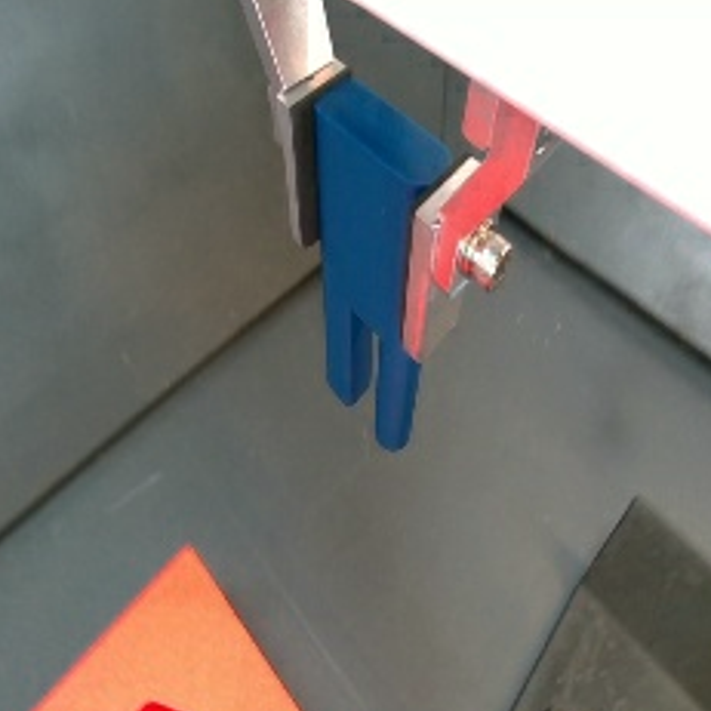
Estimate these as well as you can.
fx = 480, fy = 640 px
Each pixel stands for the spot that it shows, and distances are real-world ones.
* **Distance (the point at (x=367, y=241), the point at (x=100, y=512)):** 19.1 cm
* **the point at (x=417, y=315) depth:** 13.1 cm
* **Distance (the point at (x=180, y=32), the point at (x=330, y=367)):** 18.2 cm
